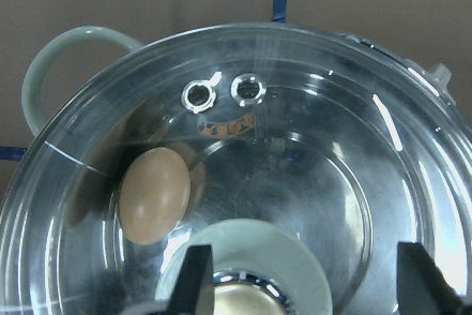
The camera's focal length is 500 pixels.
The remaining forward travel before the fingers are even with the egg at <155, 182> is 0.132 meters.
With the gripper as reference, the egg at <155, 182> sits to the left.
